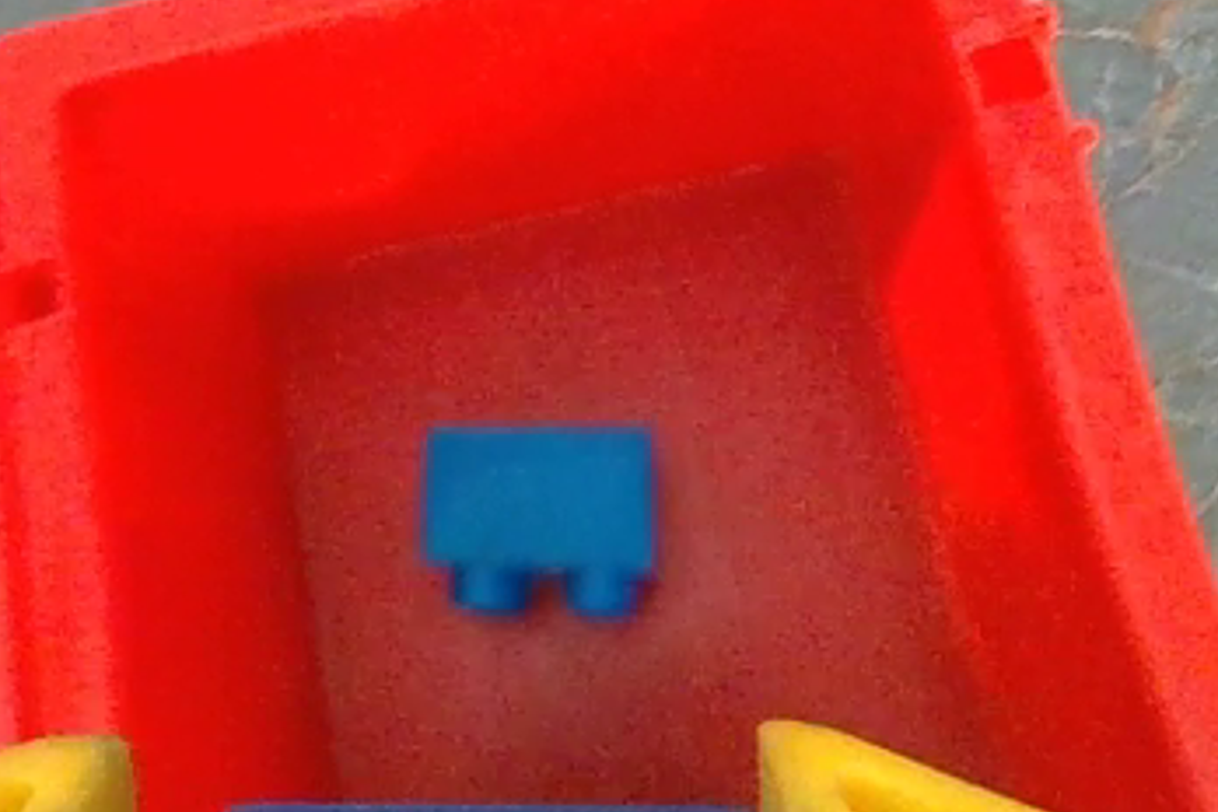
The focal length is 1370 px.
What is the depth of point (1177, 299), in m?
0.209
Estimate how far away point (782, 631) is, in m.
0.204
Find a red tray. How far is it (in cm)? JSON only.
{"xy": [694, 152], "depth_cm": 21.4}
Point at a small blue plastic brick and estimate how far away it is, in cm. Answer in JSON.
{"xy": [523, 502], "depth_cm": 18.5}
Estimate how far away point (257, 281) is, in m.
0.233
